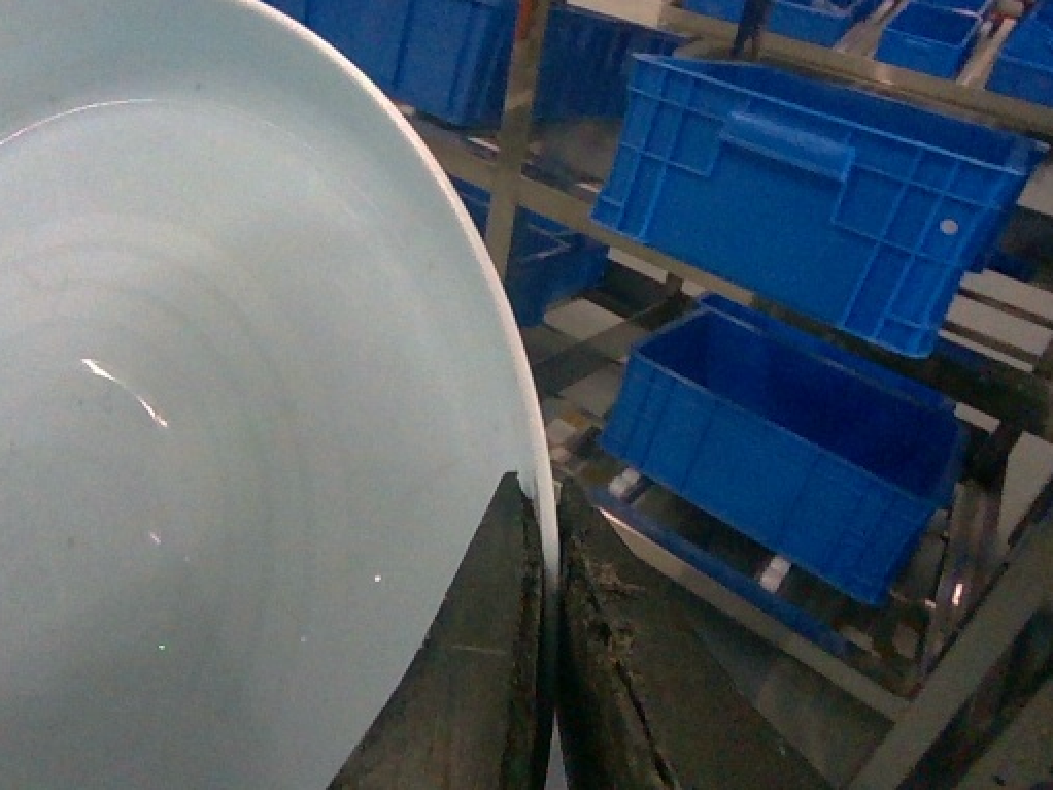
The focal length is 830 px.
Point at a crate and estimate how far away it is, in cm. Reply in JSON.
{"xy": [847, 203], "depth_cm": 67.3}
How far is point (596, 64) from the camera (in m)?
1.321
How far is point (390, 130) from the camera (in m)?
0.107
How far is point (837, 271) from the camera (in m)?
0.696
